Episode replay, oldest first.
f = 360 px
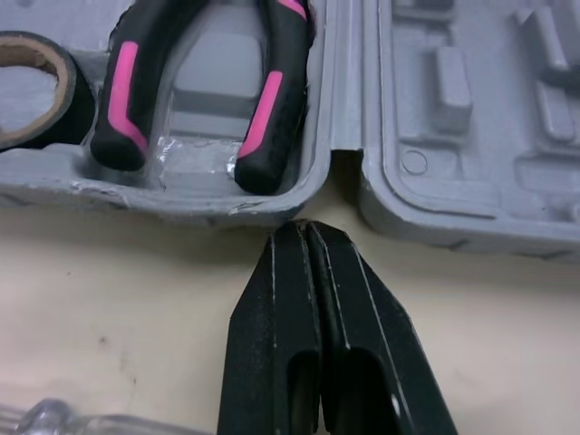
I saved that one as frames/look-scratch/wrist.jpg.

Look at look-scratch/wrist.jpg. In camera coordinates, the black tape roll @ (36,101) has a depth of 95 millimeters.
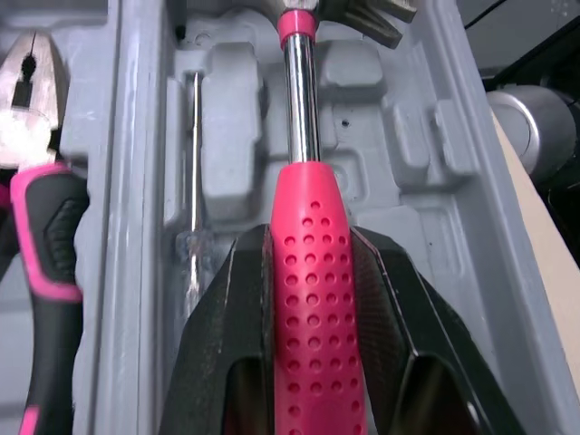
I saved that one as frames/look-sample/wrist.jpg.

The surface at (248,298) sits 64 millimeters from the camera.
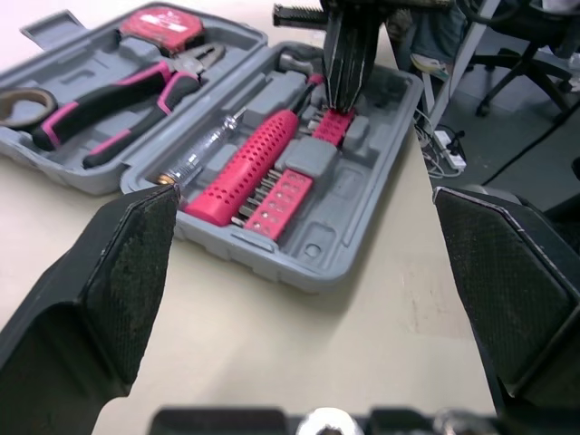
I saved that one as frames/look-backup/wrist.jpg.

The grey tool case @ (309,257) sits 180 millimeters from the camera.
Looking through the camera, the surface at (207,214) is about 175 millimeters away.
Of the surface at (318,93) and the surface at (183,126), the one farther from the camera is the surface at (318,93).
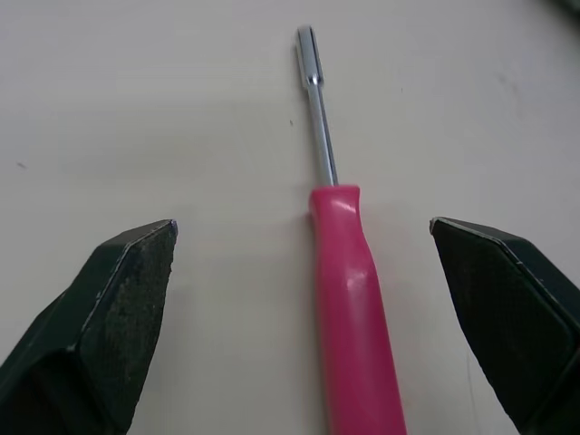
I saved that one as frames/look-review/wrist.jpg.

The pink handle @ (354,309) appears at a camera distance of 113 millimeters.
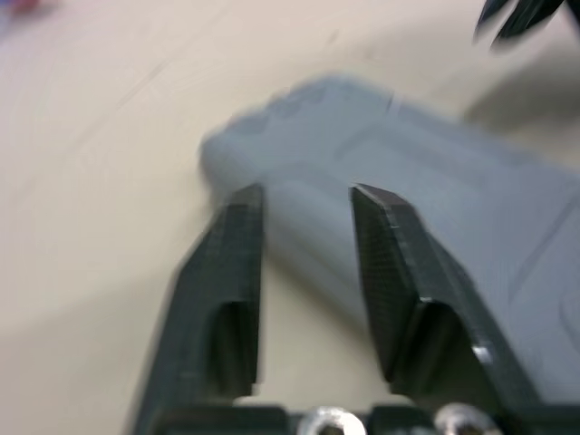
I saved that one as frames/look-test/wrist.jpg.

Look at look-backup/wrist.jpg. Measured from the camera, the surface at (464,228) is 85 millimeters away.
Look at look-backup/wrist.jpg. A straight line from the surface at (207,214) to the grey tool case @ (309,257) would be 55 millimeters long.
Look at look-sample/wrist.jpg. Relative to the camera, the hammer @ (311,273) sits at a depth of 84 millimeters.
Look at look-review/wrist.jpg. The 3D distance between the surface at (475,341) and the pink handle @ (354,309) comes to 40 millimeters.
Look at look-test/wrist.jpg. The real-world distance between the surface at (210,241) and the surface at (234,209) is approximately 11 millimeters.
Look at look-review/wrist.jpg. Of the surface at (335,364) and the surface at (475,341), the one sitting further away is the surface at (335,364).
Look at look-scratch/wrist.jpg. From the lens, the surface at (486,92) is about 112 millimeters away.
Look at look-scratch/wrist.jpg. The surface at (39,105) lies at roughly 95 millimeters from the camera.
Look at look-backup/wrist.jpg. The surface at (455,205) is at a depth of 90 millimeters.
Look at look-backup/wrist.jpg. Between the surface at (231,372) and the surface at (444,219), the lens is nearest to the surface at (444,219).
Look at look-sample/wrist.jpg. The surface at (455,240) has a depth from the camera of 121 millimeters.
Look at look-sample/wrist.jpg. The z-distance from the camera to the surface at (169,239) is 103 millimeters.
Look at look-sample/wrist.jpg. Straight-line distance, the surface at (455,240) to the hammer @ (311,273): 64 millimeters.
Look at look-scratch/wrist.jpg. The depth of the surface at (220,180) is 97 millimeters.
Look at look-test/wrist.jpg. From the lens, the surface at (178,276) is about 64 millimeters away.
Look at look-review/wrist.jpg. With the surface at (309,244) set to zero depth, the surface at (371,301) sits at -23 millimeters.
